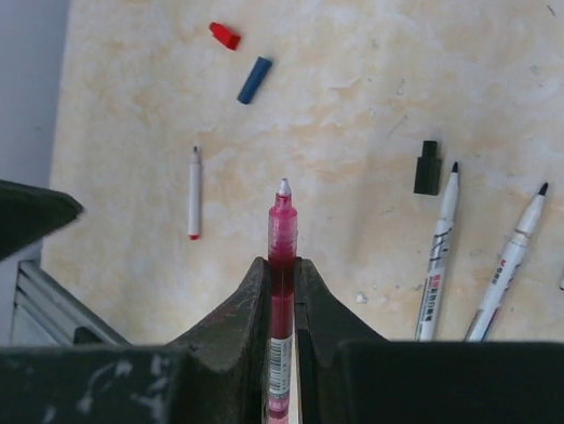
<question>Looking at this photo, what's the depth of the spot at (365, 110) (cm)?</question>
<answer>29.4</answer>
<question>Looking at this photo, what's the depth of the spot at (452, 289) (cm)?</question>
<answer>25.7</answer>
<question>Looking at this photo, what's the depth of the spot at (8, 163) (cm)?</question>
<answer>63.0</answer>
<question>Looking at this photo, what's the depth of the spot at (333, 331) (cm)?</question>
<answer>8.7</answer>
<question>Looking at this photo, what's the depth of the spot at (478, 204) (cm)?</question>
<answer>24.7</answer>
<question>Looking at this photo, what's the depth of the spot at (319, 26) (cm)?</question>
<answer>31.8</answer>
